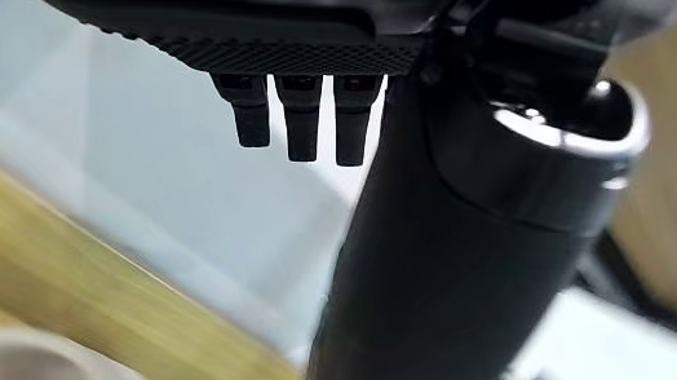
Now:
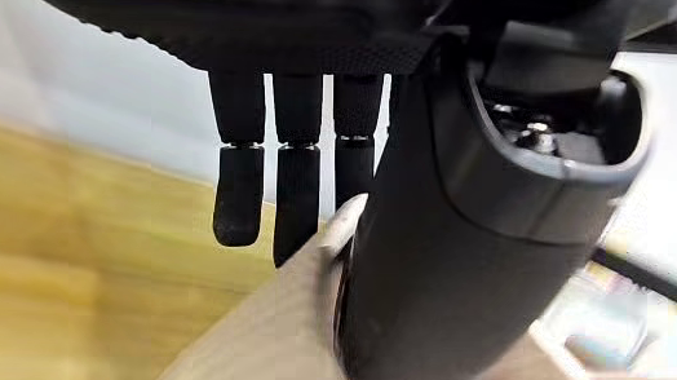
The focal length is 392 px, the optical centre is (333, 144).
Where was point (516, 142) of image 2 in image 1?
on the gripper
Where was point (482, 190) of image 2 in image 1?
on the gripper
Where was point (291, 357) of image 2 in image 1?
out of view
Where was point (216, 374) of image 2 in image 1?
out of view
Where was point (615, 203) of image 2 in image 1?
on the gripper
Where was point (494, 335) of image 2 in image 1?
on the gripper
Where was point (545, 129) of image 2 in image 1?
on the gripper
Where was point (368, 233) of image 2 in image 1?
on the gripper
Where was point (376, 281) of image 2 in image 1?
on the gripper
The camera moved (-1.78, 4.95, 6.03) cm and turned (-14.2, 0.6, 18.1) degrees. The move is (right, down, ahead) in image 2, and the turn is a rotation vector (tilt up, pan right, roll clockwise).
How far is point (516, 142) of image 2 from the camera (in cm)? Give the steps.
Match in image 1: it moves with the camera, so can't triangulate
Estimated depth ≈ 5.0 cm
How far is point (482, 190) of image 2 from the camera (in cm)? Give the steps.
Match in image 1: it moves with the camera, so can't triangulate
Estimated depth ≈ 5.1 cm
